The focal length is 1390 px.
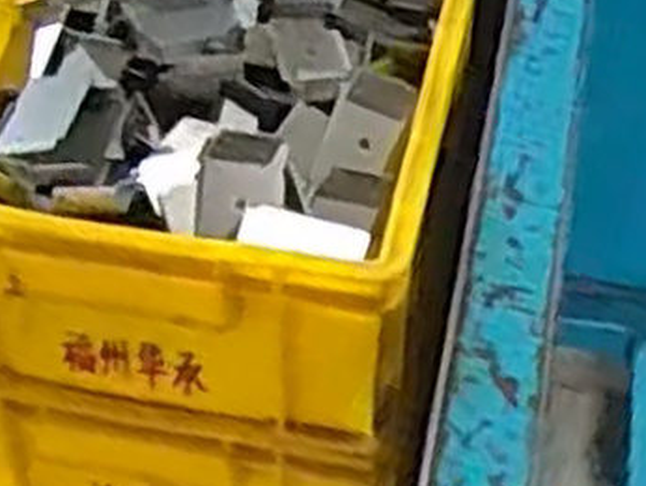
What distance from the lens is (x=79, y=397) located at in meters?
0.711

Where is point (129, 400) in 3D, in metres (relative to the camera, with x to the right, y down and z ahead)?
(-0.097, 0.080, 0.700)

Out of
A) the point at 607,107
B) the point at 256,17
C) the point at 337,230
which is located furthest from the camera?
the point at 607,107

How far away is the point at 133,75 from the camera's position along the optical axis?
27.61 inches

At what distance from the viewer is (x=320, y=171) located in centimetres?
65.4

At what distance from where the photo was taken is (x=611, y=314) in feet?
3.433

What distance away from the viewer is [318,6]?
0.745m

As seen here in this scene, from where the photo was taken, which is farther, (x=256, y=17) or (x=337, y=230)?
(x=256, y=17)

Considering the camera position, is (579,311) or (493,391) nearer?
(493,391)

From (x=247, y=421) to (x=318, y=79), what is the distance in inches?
6.89

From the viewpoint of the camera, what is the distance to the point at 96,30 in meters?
0.713

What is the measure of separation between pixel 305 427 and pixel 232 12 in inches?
8.66

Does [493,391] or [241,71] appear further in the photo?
[241,71]

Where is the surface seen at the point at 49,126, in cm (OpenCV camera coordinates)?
(-13.2, -5.6, 66.1)

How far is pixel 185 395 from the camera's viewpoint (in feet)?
2.251

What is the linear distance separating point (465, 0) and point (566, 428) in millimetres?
883

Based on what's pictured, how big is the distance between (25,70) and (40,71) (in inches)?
0.72

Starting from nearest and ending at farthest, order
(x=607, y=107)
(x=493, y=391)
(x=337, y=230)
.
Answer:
(x=493, y=391) → (x=337, y=230) → (x=607, y=107)

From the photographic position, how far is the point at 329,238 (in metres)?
0.640

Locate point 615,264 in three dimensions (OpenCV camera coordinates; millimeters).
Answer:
(214, 15, 1049)

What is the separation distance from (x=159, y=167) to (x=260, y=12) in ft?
0.427

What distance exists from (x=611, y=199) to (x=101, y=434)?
45.5cm

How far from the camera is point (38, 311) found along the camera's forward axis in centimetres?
65.7
